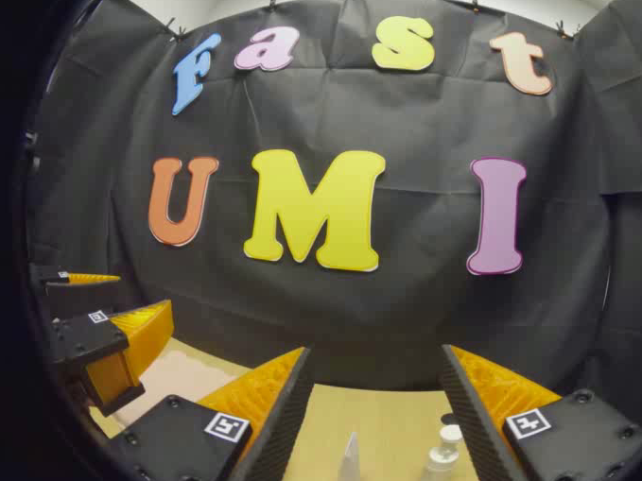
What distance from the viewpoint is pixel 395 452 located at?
0.477 metres

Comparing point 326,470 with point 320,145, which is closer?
point 326,470

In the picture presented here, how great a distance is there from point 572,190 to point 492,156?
0.273 m

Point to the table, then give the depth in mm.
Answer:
(394, 420), 599 mm

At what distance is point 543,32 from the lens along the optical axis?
0.622m

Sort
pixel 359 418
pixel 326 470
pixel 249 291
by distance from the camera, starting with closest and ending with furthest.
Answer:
pixel 326 470, pixel 359 418, pixel 249 291

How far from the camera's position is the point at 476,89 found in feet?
2.218

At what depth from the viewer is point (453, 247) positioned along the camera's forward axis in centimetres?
68.1

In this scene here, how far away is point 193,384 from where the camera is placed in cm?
71.9

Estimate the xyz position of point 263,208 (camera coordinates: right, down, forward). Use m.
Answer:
(-0.152, -0.095, 0.800)

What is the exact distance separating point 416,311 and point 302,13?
1.146 m

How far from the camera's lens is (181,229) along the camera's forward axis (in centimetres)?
89.7

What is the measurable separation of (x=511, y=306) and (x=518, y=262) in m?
0.133

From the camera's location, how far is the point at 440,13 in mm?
695

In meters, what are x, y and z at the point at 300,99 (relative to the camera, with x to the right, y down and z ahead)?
(-0.070, -0.438, 0.778)

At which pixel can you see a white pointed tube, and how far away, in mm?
[349,466], 323 mm

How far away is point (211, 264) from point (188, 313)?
0.215 metres

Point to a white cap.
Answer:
[451, 432]

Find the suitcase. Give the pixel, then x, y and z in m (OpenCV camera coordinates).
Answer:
(171, 378), at (-0.446, 0.436, 0.727)

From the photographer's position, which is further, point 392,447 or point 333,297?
point 333,297

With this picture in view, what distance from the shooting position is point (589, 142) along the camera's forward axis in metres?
0.626
